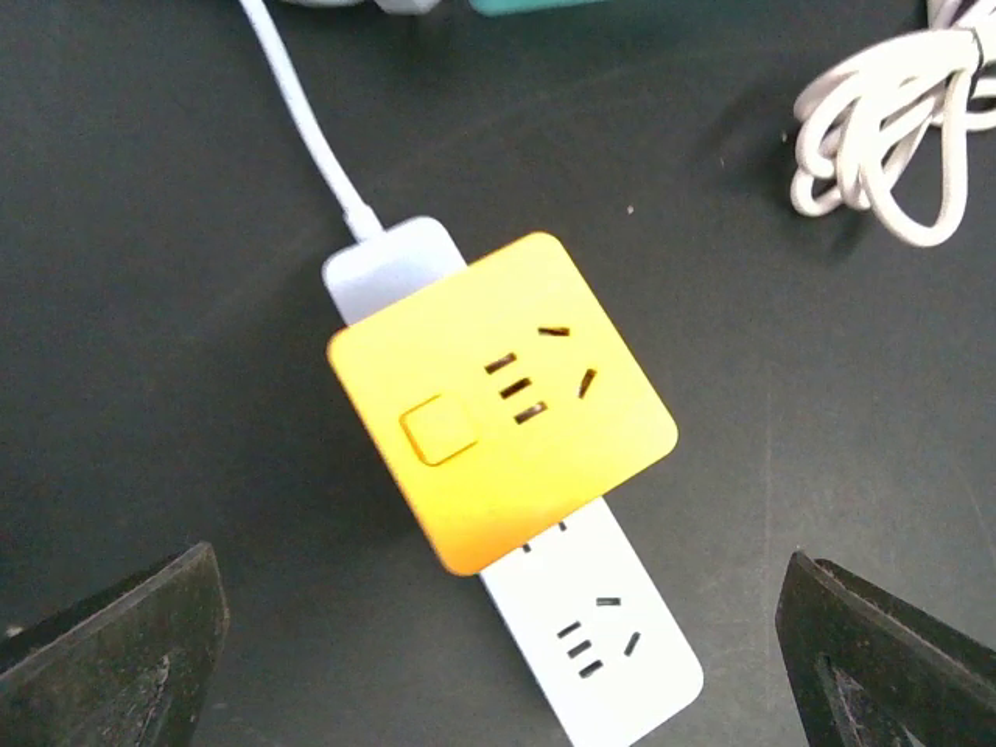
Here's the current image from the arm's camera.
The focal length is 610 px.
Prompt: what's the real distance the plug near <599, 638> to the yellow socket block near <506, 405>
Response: about 8.8 cm

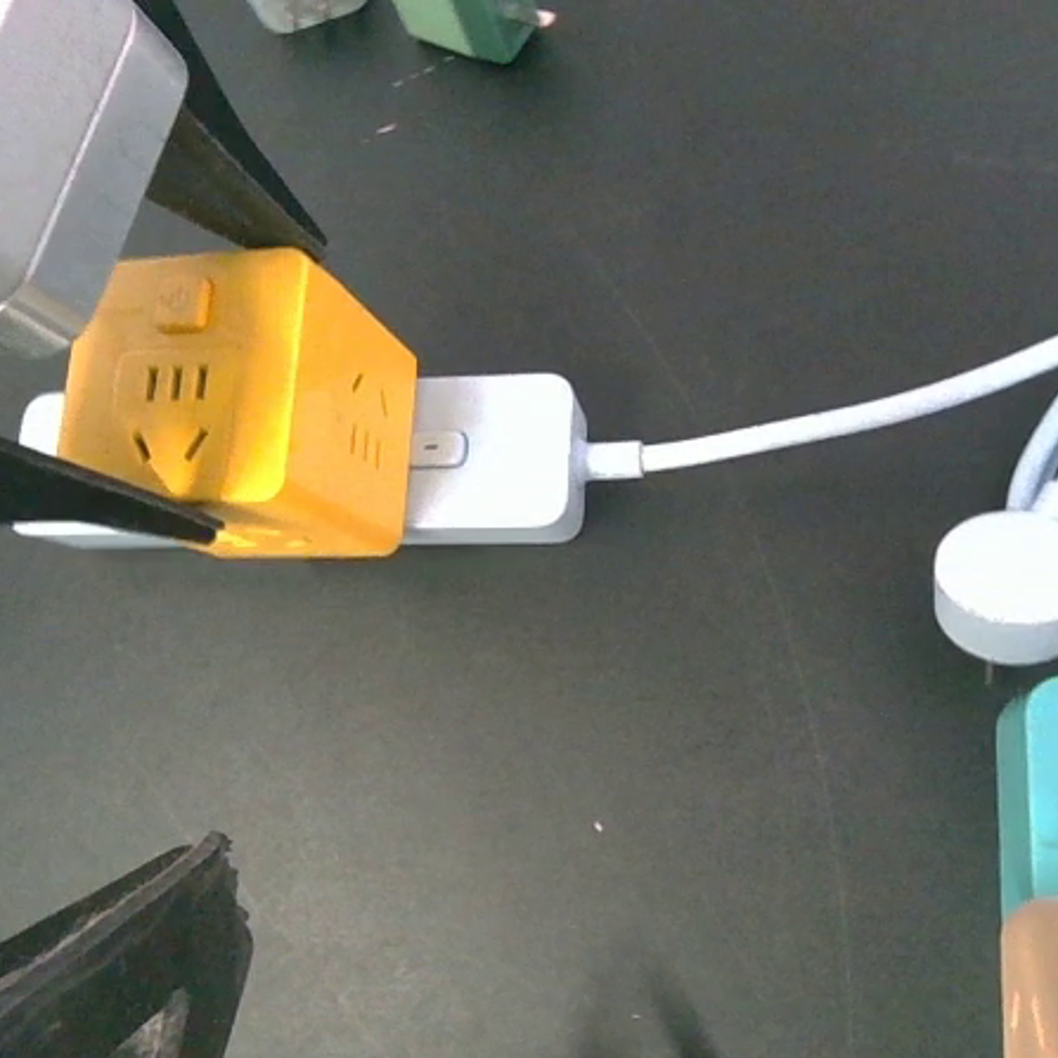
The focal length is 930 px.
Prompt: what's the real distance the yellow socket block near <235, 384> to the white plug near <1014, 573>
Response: about 18.2 cm

